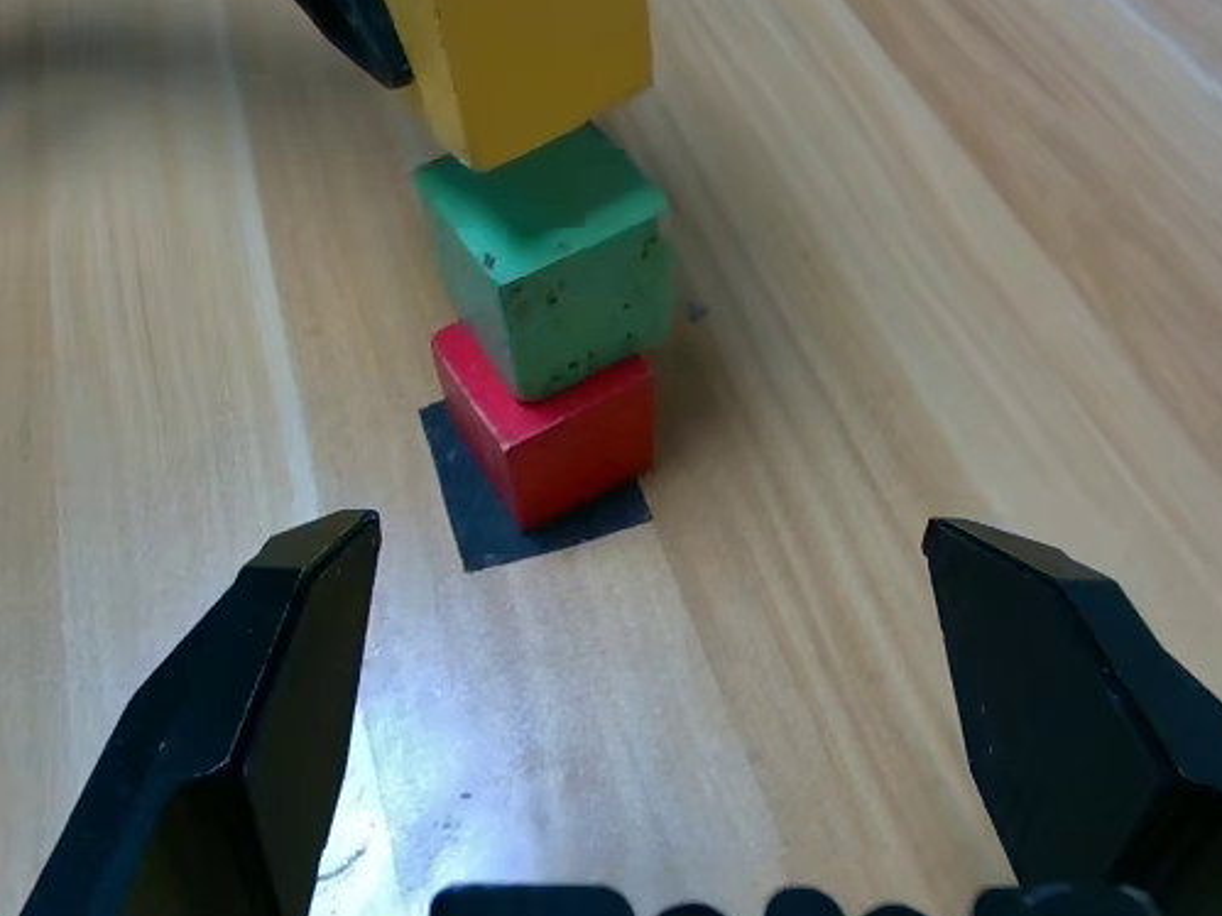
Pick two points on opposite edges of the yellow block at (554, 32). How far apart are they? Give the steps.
Actual size ≈ 4.4 cm
Opposite edges: (399, 44), (648, 26)
Size in pixels = sqrt((648 - 399)^2 + (44 - 26)^2) = 250 px
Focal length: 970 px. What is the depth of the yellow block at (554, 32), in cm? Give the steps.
Depth = focal length * actual size / size in pixels = 970 * 4.4 / 250 = 17.1 cm
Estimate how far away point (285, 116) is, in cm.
34.5
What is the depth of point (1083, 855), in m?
0.091
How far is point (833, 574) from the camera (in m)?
0.233
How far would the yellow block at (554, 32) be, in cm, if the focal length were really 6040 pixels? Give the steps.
Depth = focal length * actual size / size in pixels = 6040 * 4.4 / 250 = 106.3 cm
